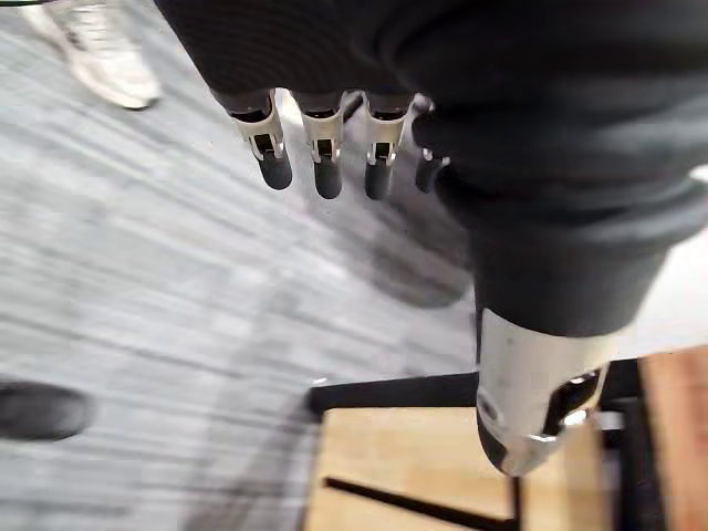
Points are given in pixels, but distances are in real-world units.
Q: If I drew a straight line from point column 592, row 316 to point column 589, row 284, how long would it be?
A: 1cm
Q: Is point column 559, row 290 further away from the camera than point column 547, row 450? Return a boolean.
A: False
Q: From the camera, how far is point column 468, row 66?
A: 5cm
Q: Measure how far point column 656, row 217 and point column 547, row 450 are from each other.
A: 10cm
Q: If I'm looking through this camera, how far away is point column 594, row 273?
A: 6cm
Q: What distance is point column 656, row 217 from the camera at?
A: 5cm
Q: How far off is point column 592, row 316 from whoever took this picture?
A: 7cm
